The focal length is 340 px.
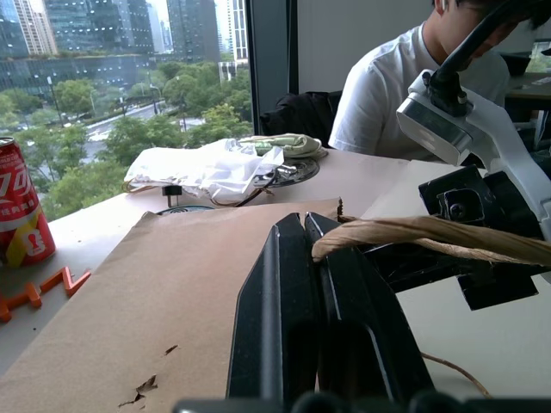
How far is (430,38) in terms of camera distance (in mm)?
818

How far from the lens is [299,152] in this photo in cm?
67.1

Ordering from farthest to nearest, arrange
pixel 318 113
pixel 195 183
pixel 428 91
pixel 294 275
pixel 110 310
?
pixel 318 113
pixel 195 183
pixel 110 310
pixel 428 91
pixel 294 275

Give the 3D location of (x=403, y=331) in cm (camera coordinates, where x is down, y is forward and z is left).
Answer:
(2.2, 6.0, -2.3)

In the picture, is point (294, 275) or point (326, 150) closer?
point (294, 275)

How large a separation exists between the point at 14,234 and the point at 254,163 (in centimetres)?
35.1

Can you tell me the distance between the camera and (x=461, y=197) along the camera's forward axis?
0.476ft

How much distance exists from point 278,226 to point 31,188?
41.5cm

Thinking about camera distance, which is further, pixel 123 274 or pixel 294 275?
pixel 123 274

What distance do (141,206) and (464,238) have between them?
1.794 feet

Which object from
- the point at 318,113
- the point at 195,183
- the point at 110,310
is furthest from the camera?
the point at 318,113

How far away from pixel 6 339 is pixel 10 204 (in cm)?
15.6

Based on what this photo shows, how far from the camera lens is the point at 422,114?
0.169 metres

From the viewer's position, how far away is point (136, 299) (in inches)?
14.77

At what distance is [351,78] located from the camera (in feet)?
2.843

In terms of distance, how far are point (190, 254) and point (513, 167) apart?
0.267 metres

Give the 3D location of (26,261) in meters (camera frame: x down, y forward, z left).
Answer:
(0.063, 0.397, 0.298)

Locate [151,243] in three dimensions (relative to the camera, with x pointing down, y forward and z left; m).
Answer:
(0.036, 0.356, 0.131)

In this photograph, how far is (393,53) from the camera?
32.84 inches

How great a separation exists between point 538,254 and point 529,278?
90mm

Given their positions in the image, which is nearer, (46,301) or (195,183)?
(46,301)

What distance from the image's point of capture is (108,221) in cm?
51.1

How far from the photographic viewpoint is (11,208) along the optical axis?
370 millimetres
